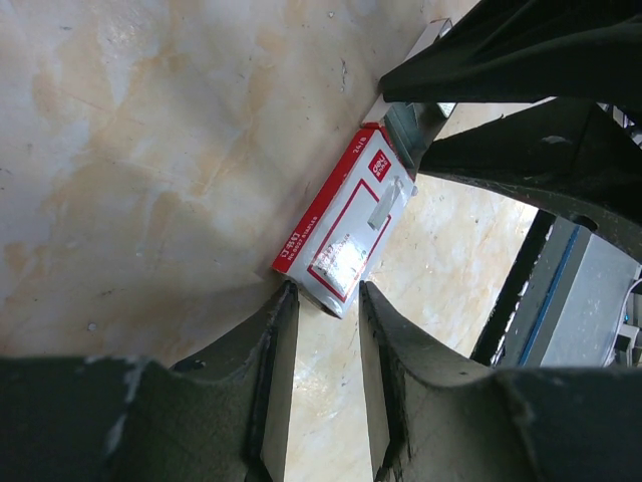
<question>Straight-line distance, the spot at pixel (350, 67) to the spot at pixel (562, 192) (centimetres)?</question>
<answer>9.1</answer>
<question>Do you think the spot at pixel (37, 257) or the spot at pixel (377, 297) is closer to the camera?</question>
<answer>spot at pixel (37, 257)</answer>
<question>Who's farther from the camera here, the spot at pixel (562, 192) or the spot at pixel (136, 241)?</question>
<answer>spot at pixel (562, 192)</answer>
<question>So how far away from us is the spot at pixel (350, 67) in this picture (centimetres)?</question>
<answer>15.3</answer>
